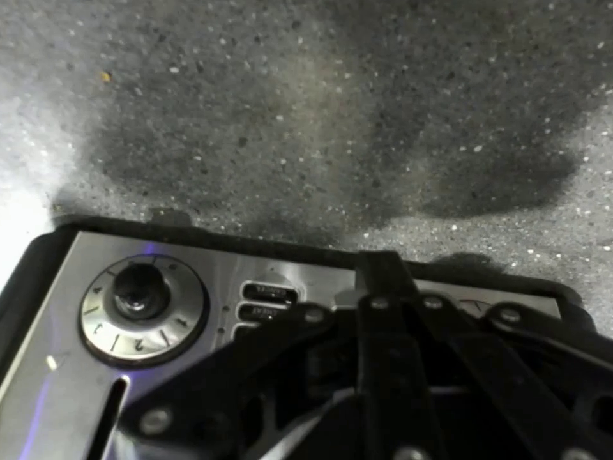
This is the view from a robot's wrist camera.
If the buttons at (269, 294) tows the black knob behind it, which way is the pair heading in the image, left or right?
right

Does hugging the right side of the frame give less or more clearance from the black knob than hugging the left side?
more

